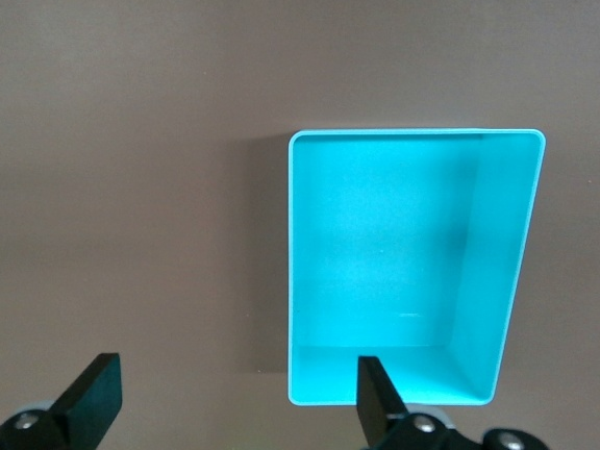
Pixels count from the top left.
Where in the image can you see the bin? (517, 259)
